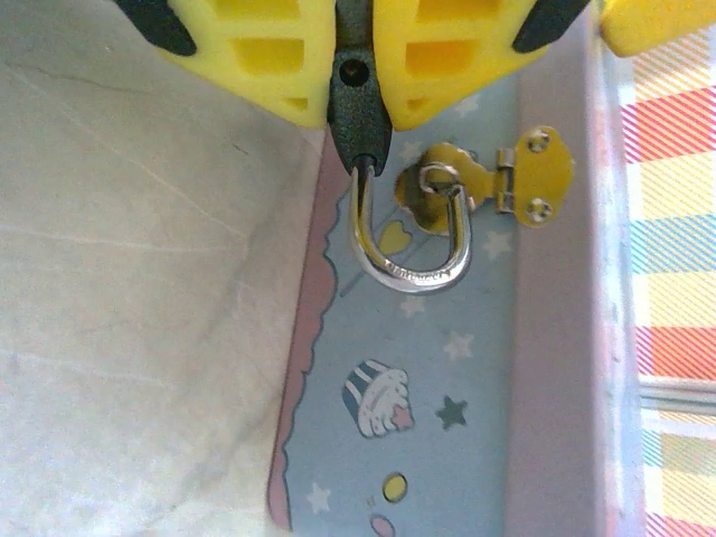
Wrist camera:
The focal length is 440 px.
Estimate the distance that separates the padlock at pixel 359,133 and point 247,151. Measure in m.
0.038
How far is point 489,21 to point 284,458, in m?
0.101
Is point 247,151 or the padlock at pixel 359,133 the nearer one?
padlock at pixel 359,133
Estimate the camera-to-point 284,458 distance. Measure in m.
0.108
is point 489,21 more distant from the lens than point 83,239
nope
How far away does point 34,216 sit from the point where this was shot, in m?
0.071
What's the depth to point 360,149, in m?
0.089
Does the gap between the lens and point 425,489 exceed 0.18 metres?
nope
